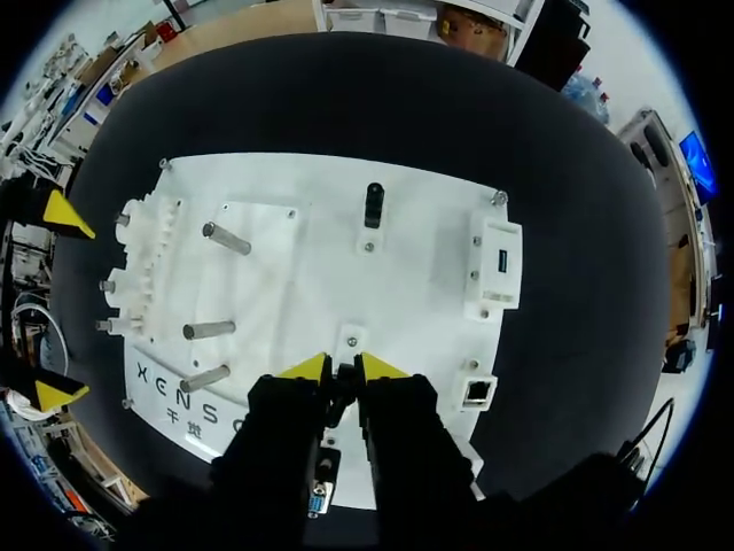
[request] How far back from the lens is point [216, 278], in cm?
[reply] 14.0 centimetres
[request] Is the distance from the camera to point [329, 251] greater than the distance to point [481, 304]? Yes or no?
[reply] Yes
[request] dist point [365, 130] to point [533, 243], in cm?
[reply] 14.9 centimetres
[request] Which is further off, point [365, 130] or point [533, 243]?
[reply] Point [365, 130]
[request] Camera-to-point [315, 165] range, in cm?
[reply] 15.1 centimetres
[request] For this image, determine the depth of point [211, 309]. (Unit: cm)
[reply] 13.7 centimetres
